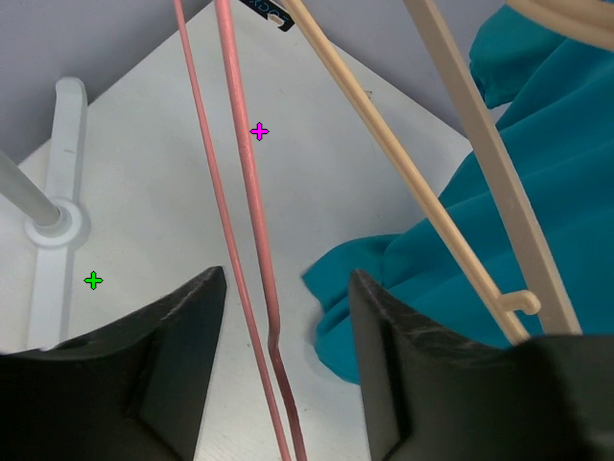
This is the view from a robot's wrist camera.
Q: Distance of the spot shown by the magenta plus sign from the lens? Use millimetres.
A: 514 millimeters
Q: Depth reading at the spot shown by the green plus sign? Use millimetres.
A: 417 millimeters
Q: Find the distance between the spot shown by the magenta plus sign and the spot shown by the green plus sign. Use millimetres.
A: 277 millimeters
